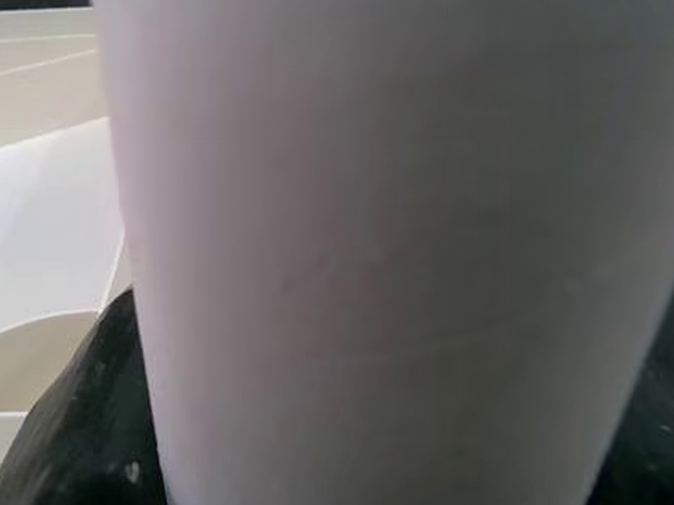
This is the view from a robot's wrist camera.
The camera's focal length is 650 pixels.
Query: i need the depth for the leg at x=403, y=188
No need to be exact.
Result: Estimated at 5 centimeters.
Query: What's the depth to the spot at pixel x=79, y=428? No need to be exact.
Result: Roughly 6 centimeters from the viewpoint.
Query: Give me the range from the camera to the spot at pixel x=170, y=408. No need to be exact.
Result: That's 6 centimeters.
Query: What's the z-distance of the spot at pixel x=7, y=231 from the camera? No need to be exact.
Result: Close to 22 centimeters.
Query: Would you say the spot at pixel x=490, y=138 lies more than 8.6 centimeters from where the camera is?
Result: no
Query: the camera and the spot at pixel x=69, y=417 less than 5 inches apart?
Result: yes
